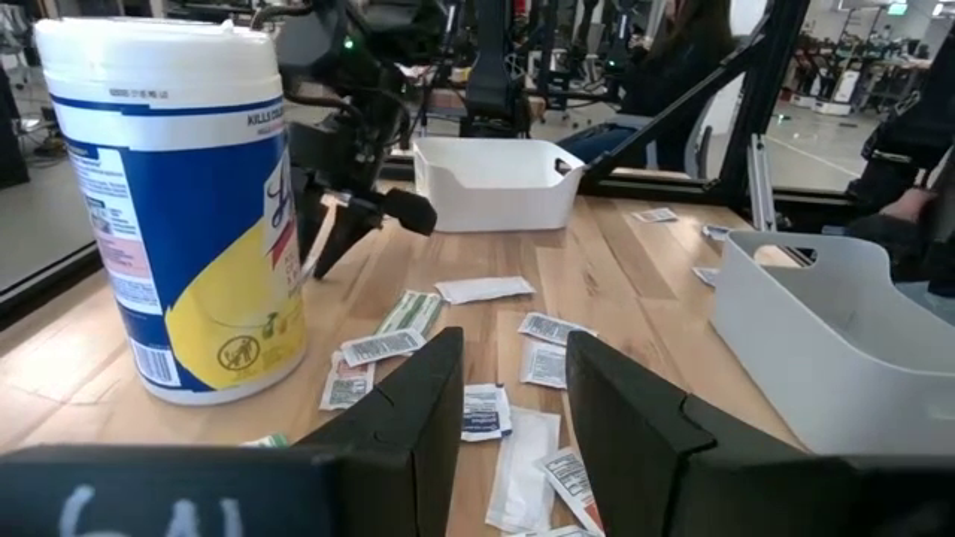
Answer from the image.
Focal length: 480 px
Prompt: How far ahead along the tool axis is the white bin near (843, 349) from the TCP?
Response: The white bin near (843, 349): 14.3 centimeters.

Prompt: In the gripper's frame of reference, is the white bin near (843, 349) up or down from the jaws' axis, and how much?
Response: You'd move 7.7 centimeters down.

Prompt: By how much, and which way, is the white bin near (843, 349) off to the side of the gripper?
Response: I'd say 19.3 centimeters right.

